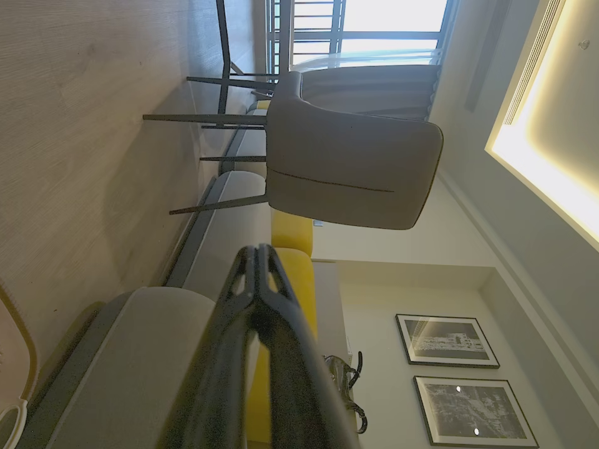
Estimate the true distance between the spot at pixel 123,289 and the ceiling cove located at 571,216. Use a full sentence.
Taking depth into account, the spot at pixel 123,289 and the ceiling cove located at 571,216 are 2.676 m apart.
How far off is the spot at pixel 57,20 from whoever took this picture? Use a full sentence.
The image puts the spot at pixel 57,20 at a depth of 0.546 m.
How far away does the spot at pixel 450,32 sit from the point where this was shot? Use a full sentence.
Measured from the camera, the spot at pixel 450,32 is 3.257 m away.
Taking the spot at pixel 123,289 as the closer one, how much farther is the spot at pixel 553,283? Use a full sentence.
Along the depth axis, the spot at pixel 553,283 lies beyond the spot at pixel 123,289 by 1.584 m.
